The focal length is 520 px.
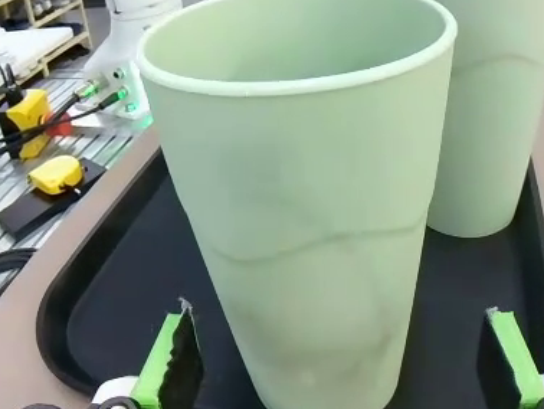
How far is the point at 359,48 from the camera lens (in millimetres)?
166

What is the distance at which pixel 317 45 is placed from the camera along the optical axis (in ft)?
0.566

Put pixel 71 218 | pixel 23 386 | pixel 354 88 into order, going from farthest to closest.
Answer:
pixel 71 218, pixel 23 386, pixel 354 88

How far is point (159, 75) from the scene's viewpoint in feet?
0.377

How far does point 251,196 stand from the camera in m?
0.120

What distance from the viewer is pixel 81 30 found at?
3287 mm

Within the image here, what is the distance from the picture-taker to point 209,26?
0.161m

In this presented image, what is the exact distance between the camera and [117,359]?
0.247m

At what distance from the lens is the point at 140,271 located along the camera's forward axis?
0.297 metres

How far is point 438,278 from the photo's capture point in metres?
0.264

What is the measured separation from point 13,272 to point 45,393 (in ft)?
1.124

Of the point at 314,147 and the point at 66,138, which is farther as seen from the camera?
the point at 66,138

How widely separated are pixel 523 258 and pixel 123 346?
0.218m

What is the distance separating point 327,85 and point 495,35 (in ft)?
0.459

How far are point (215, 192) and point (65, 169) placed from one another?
0.557 metres

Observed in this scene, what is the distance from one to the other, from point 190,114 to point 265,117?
18 mm

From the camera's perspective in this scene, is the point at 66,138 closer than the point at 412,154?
No

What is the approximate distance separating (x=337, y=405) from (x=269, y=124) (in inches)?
5.04

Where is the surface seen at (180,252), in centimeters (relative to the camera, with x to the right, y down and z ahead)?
(-5.4, 2.9, 30.5)

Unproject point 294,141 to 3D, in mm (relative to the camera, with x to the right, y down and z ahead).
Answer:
(5, -13, 107)

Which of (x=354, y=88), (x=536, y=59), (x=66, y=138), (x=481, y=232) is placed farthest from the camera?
(x=66, y=138)

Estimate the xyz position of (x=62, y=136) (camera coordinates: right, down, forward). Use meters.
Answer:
(-0.319, -0.099, 0.742)

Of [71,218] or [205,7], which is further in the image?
[71,218]
